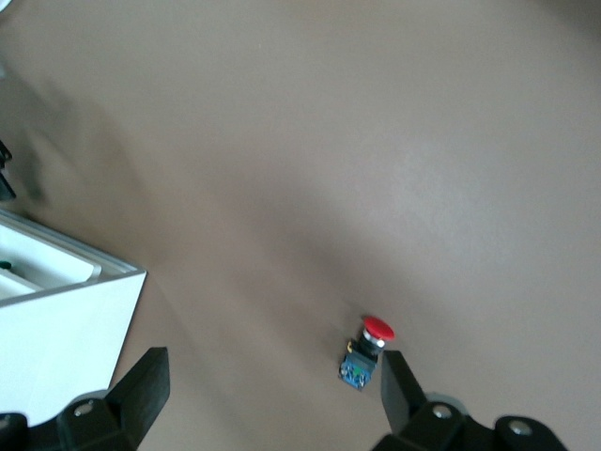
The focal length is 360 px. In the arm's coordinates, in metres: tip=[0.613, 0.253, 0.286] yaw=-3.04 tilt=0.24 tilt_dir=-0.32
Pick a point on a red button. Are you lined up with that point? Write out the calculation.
Red button: pixel (378, 329)
Where the gripper would land: (343, 271)
Error right in the image ≈ 0.042 m
Error up in the image ≈ -0.062 m
Image right, in the arm's axes = (cos(yaw), sin(yaw)) = (cos(-3.04), sin(-3.04)) = (-0.995, -0.101)
Image up, in the arm's axes = (-sin(yaw), cos(yaw)) = (0.101, -0.995)
Move = error right × image right + error up × image up = 0.042 × (-0.995, -0.101) + (-0.062) × (0.101, -0.995) = (-0.048, 0.057) m
Target = tip + move = (0.613, 0.253) + (-0.048, 0.057) = (0.565, 0.310) m
Distance to move = √((-0.048)² + 0.057²) = 0.075 m
Lined up (within 0.02 m)? 0.075 ≥ 0.02, so no
